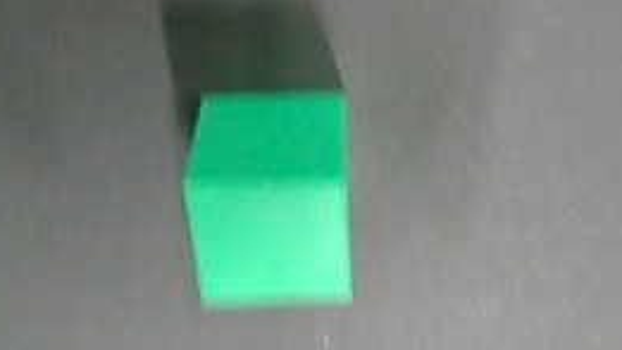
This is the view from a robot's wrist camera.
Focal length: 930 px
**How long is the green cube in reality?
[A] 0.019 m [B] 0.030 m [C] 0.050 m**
C

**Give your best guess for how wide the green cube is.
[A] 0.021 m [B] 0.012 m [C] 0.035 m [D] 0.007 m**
C

